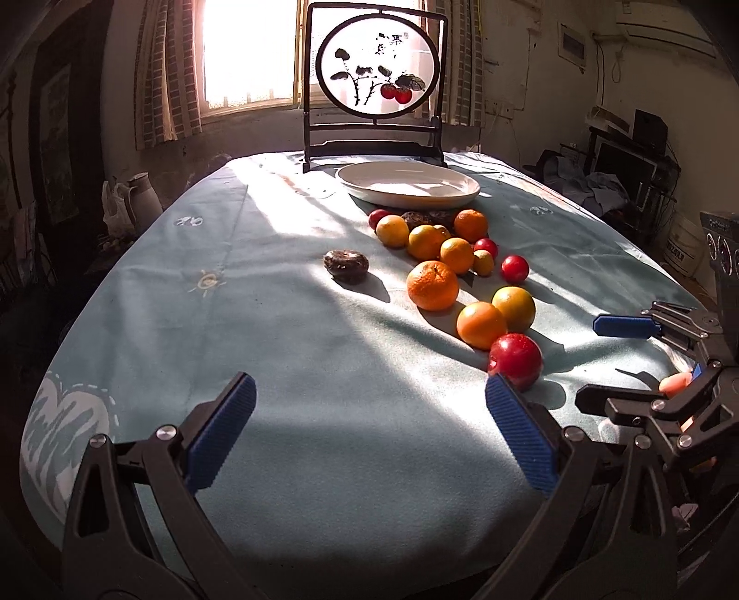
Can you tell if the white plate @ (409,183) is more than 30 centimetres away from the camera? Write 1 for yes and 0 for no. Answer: 1
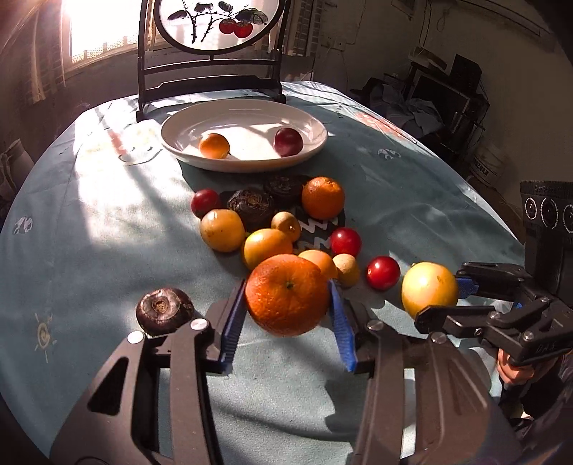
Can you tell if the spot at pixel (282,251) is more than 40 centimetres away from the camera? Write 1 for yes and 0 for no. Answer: 0
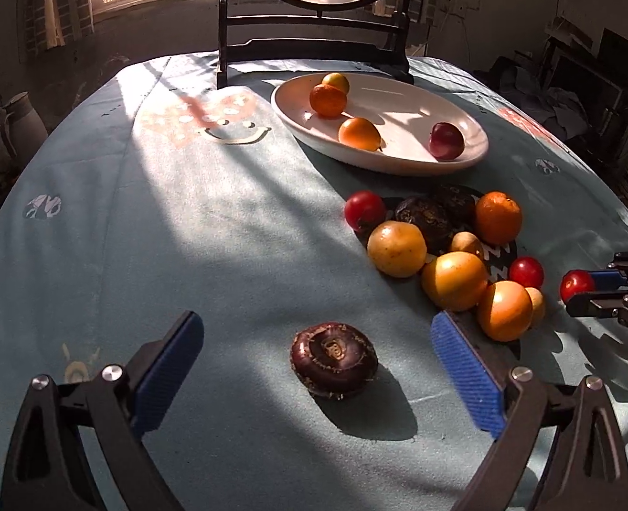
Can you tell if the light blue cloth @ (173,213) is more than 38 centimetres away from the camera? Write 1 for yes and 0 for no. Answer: 0
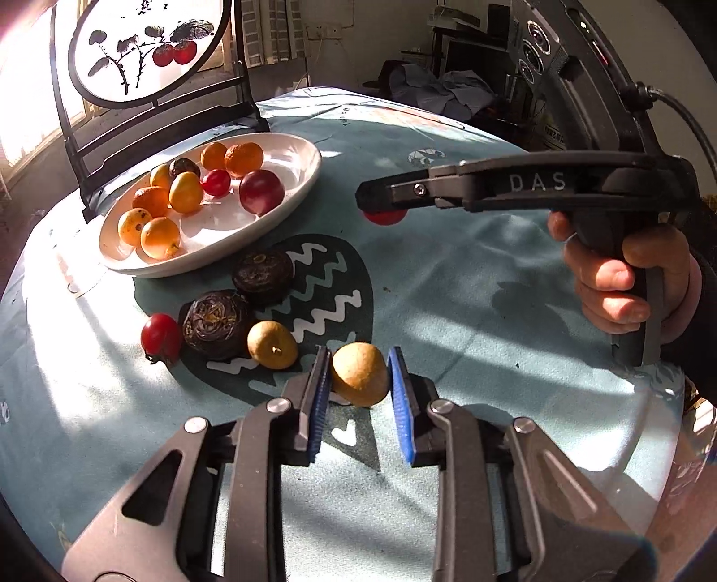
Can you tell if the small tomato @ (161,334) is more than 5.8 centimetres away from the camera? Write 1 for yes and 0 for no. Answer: 1
